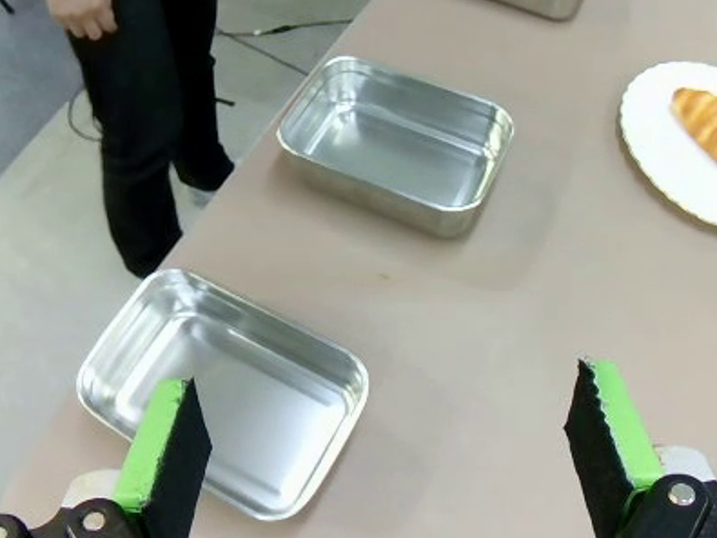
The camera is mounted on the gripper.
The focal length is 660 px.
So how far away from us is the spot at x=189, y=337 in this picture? 49.2 cm
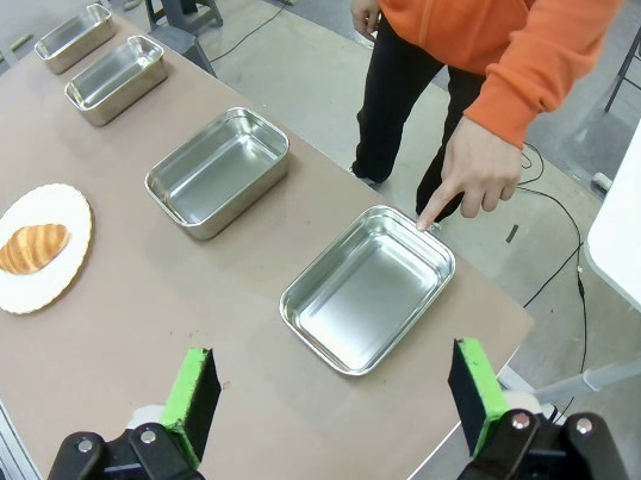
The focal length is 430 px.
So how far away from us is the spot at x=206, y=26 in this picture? 230.5 cm
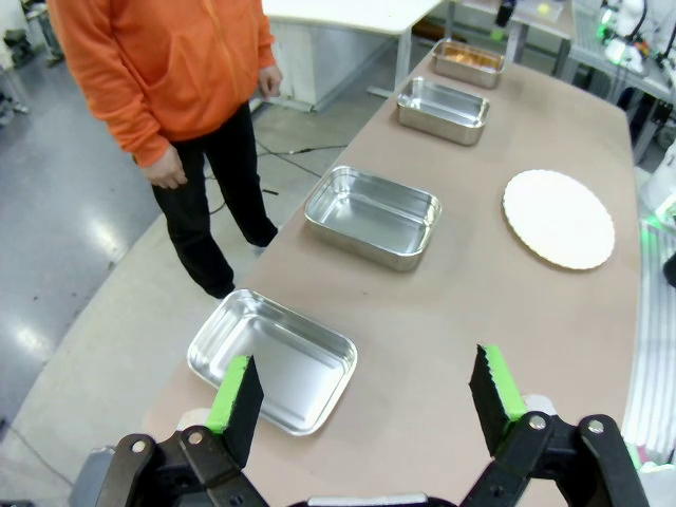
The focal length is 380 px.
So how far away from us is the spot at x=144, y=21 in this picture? 53.9 cm
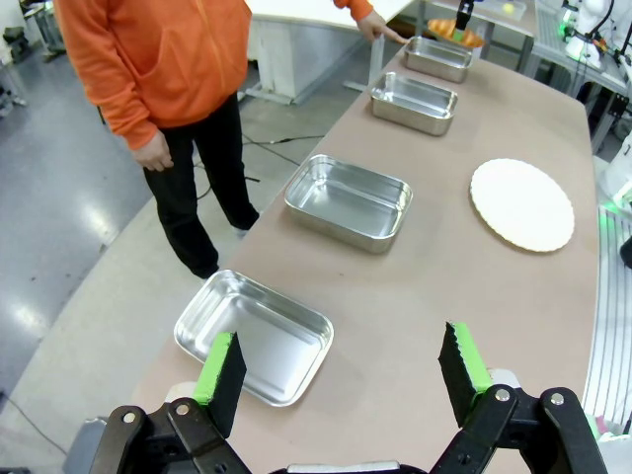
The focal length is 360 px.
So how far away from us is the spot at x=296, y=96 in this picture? 228.4 cm
